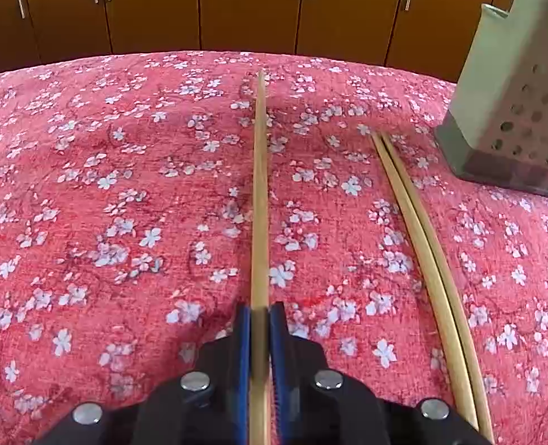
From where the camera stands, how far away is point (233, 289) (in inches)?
5.39

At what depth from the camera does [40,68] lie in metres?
0.263

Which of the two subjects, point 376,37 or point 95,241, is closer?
point 95,241

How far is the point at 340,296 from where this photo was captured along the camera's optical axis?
14.0cm

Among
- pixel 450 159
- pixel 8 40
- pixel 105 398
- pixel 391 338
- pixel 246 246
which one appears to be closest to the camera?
pixel 105 398

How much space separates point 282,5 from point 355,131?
3.867 ft

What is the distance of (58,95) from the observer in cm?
22.9

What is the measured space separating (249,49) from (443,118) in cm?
120.5

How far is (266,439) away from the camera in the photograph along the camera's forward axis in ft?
0.325

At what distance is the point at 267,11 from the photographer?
1.136m

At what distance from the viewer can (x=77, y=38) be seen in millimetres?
1137

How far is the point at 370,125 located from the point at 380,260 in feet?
0.364

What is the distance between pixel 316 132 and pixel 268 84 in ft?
0.220

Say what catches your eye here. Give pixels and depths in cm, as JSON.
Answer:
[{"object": "grey perforated utensil holder", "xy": [538, 111], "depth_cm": 15.7}, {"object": "wooden chopstick", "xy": [259, 201], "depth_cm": 16.4}, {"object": "table", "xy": [32, 230], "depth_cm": 14.4}]

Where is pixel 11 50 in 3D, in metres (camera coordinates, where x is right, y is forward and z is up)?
(-1.201, 1.108, 0.817)

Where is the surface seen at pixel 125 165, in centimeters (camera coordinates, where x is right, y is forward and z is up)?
(-8.3, 17.9, 3.3)

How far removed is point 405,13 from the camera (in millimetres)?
1118

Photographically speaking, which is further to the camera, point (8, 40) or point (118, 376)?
point (8, 40)
